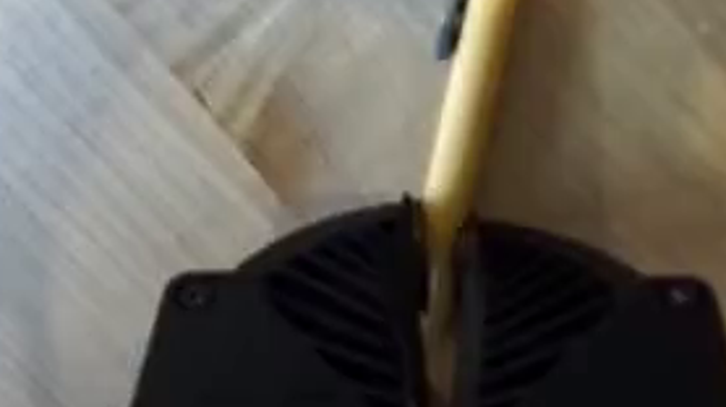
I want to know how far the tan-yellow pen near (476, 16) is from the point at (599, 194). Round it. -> about 5 centimeters
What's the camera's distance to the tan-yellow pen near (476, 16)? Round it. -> about 19 centimeters
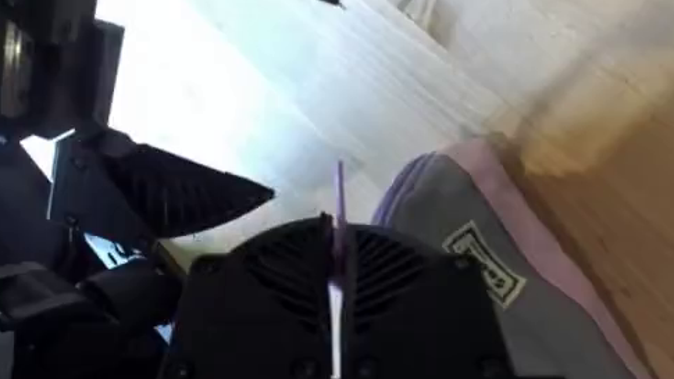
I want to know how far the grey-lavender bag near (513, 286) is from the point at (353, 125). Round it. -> about 14 centimeters
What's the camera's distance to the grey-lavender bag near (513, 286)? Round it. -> about 24 centimeters
